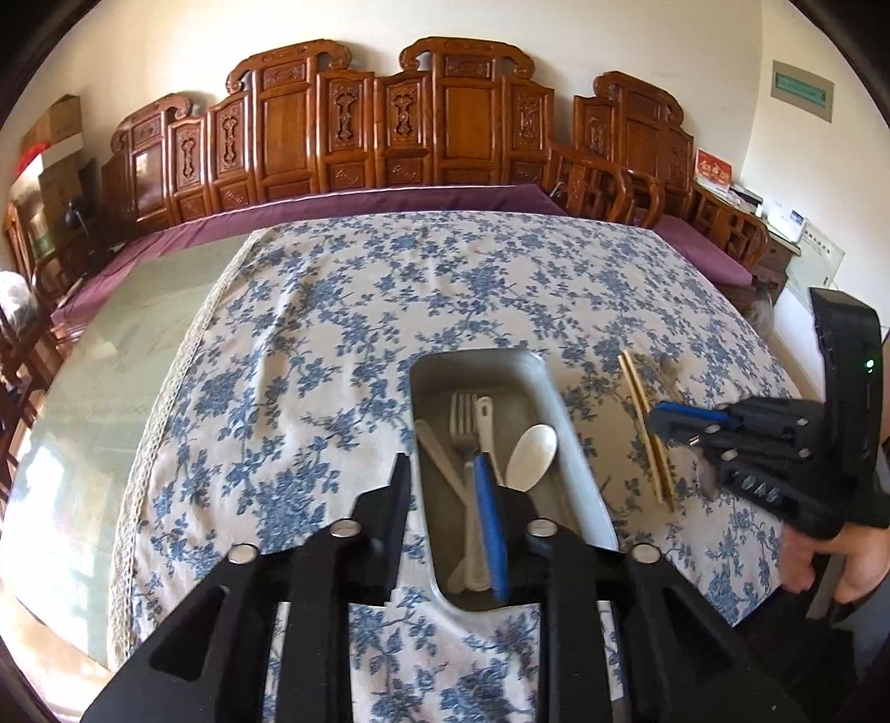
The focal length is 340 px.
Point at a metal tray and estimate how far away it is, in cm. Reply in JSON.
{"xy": [578, 461], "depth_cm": 23.8}
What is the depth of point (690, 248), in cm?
92.6
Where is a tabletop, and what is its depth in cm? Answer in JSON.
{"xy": [312, 356], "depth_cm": 36.7}
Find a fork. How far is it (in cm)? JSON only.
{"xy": [461, 422], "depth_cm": 31.0}
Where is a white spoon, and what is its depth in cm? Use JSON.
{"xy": [533, 449], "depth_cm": 27.6}
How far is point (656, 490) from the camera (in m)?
0.27
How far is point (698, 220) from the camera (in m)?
1.19
